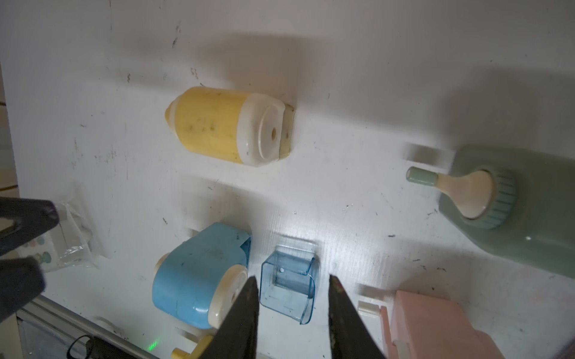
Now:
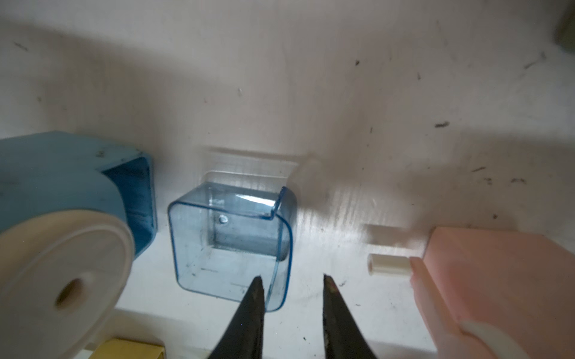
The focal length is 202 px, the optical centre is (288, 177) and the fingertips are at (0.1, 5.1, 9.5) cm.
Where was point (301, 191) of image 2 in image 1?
[321, 260]
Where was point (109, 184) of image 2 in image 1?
[243, 252]
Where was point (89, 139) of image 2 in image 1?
[229, 227]
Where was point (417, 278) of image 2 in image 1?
[381, 319]
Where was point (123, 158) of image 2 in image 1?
[244, 240]
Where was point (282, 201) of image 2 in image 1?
[312, 265]
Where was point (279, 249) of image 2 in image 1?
[310, 291]
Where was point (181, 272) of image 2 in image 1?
[261, 296]
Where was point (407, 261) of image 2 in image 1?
[378, 308]
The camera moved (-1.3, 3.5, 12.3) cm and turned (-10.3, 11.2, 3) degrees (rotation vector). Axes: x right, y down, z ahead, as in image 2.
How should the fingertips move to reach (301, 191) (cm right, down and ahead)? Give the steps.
Same point in image 1: (321, 260)
Lens distortion: small, but non-square pixels can throw off triangulation
Estimated depth: about 11.3 cm
Right of the camera = (x - centre x) * depth / focal length = (301 - 288) * 11.3 / 202 = 0.7 cm
Down from the camera = (y - centre y) * depth / focal length = (191 - 177) * 11.3 / 202 = 0.8 cm
From the fingertips = (right, down, depth) - fingertips = (0.7, 0.8, 11.3) - (0.1, 5.1, 9.5) = (0.6, -4.3, 1.8) cm
Between the fingers? no
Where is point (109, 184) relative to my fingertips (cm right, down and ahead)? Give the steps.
Same point in image 1: (243, 252)
Lens distortion: small
With the camera's turn undone = (243, 252) rotated by (10.3, -11.2, -3) degrees = (206, 219)
Parallax in x = 206 - 109 = 97 px
Pixels from centre = 206 - 288 = -82 px
Depth = (focal length * move right - pixels from centre * move ahead) / parallax = (202 * (-1.3) - (-82) * 12.3) / 97 = (-262.6 - (-1008.6)) / 97 = 746 / 97 = 7.7 cm
Right of the camera = (x - centre x) * depth / focal length = (109 - 288) * 7.7 / 202 = -6.8 cm
Down from the camera = (y - centre y) * depth / focal length = (184 - 177) * 7.7 / 202 = 0.3 cm
From the fingertips = (right, down, depth) - fingertips = (-6.8, 0.3, 7.7) - (0.1, 5.1, 9.5) = (-6.9, -4.8, -1.8) cm
Between the fingers? no
